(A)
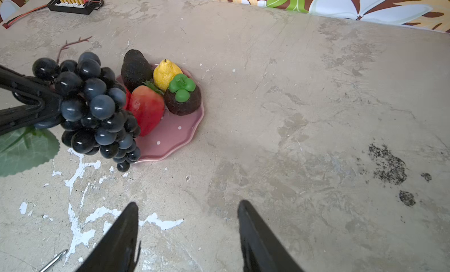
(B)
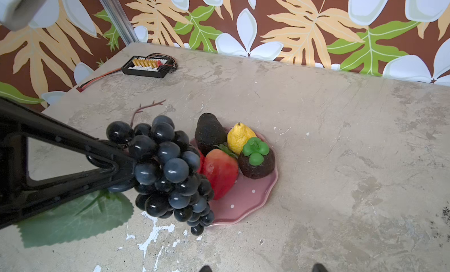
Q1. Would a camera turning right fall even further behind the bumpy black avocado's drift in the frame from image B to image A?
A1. yes

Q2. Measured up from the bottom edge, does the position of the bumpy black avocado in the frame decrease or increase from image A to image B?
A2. decrease

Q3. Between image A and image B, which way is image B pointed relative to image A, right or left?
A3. left

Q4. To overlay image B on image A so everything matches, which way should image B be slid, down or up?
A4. up

